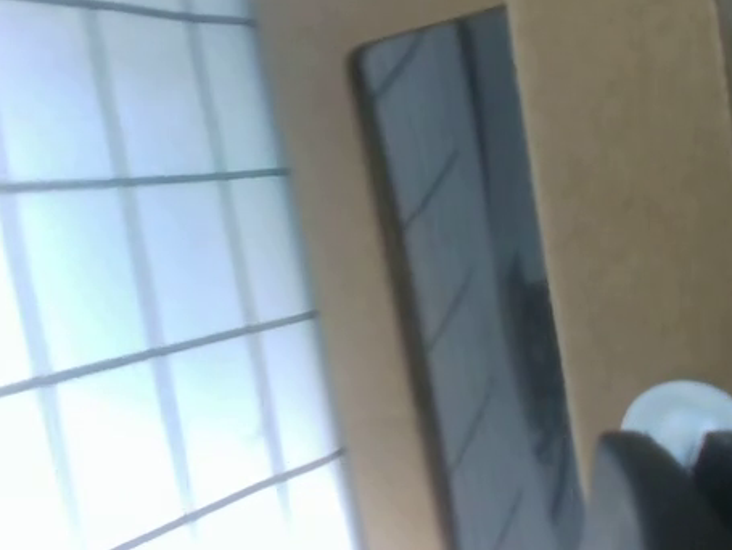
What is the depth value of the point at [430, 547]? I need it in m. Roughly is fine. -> Estimated at 0.32 meters.
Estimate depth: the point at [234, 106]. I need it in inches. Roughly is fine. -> Maybe 12 inches.
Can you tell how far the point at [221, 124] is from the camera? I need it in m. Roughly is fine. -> I'd say 0.31 meters.
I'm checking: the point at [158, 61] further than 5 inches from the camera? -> Yes.
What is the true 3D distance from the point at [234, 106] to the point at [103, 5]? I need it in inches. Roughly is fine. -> Around 2 inches, point to point.
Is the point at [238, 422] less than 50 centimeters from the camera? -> Yes.
